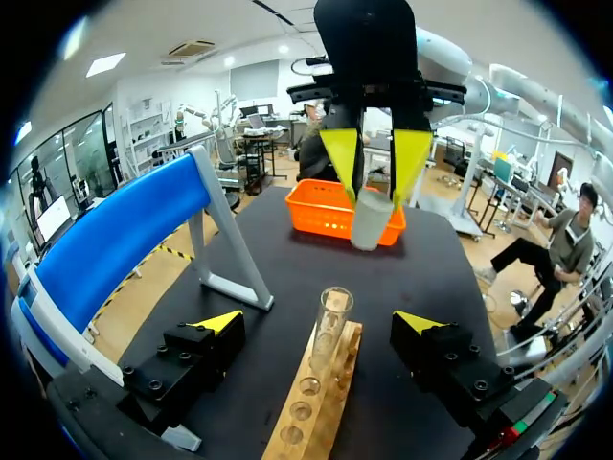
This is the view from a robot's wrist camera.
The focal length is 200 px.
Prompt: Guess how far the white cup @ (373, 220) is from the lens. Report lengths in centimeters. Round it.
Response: The white cup @ (373, 220) appears at a camera distance of 9 cm.

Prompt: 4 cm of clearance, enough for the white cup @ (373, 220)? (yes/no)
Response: yes

